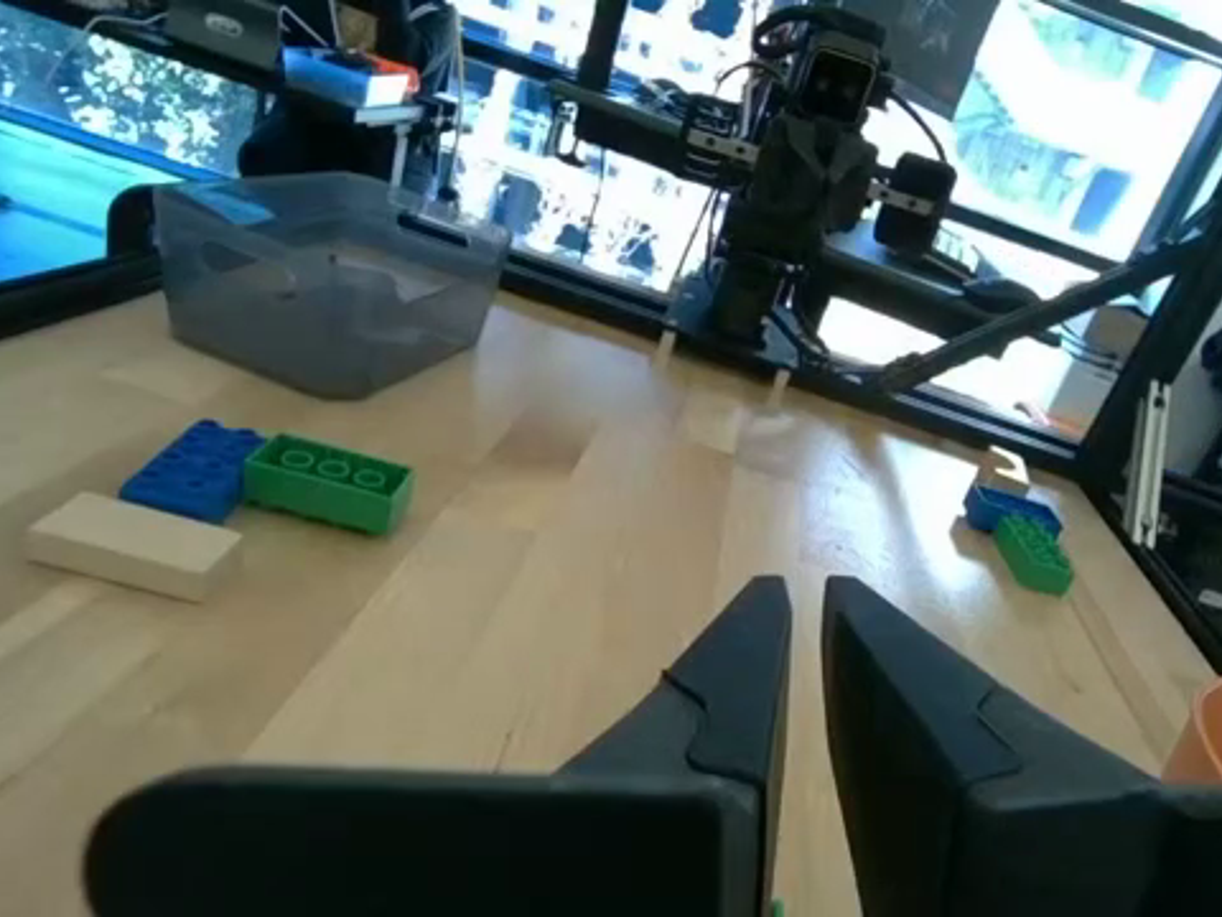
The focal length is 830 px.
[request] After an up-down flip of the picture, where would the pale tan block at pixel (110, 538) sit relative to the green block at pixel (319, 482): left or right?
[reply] left
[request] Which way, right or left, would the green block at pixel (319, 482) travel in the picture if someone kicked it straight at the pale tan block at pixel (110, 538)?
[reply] left
